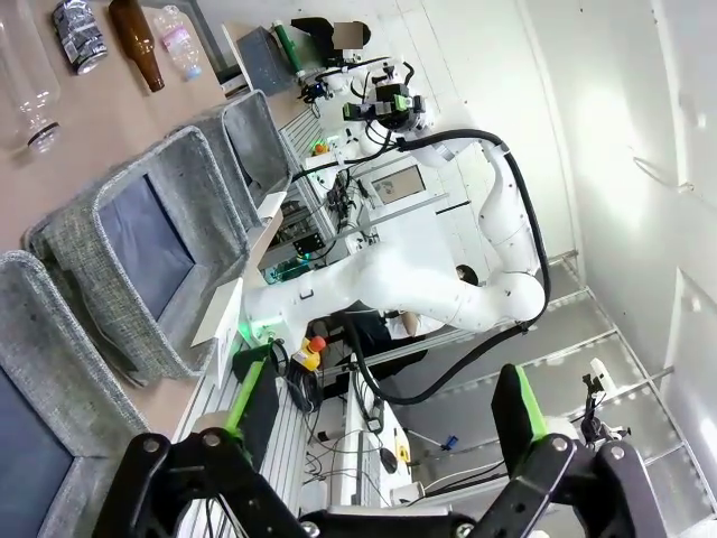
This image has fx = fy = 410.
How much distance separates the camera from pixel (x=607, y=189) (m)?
2.86 meters
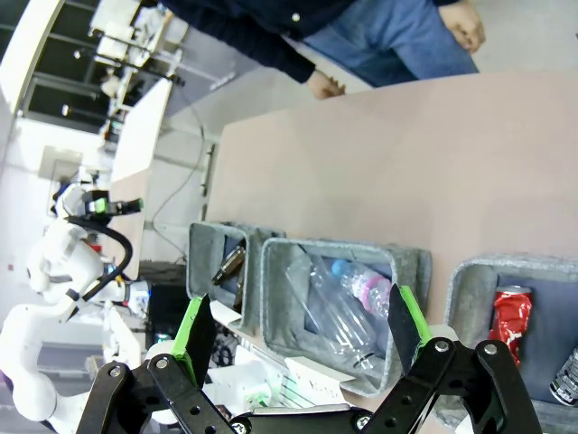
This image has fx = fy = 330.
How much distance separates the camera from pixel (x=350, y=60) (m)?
0.70 meters
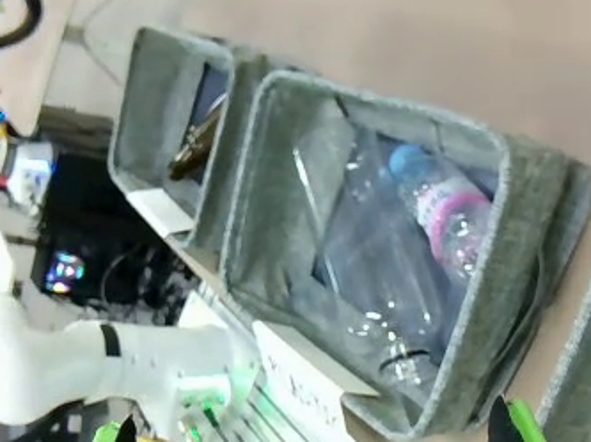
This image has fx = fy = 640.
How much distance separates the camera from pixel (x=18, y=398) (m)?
0.78 meters
